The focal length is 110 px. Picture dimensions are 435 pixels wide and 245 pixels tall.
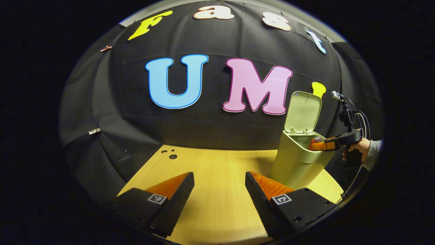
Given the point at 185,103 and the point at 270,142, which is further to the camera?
the point at 270,142

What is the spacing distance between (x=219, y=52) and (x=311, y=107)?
52.2cm

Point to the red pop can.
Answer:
[313,141]

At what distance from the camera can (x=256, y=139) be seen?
0.633m

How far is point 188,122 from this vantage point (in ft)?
1.859

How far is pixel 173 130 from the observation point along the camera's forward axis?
0.590 meters

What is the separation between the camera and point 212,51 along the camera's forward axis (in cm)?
39.3

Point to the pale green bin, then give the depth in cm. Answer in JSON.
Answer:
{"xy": [294, 165], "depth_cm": 28.5}

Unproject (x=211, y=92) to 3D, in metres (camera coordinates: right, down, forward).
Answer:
(-0.035, -0.180, 0.491)

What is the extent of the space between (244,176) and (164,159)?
45.1 centimetres

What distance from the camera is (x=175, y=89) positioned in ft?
1.536

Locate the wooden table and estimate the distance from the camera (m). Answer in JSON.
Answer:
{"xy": [210, 163], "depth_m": 0.566}

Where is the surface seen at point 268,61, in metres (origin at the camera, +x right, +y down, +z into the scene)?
(0.250, -0.373, 0.421)

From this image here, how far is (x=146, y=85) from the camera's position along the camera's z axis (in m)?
0.444

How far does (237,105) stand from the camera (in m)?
0.524

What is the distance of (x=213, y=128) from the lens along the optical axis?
23.15 inches

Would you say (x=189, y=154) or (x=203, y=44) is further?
(x=189, y=154)

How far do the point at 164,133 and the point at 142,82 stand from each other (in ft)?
1.201
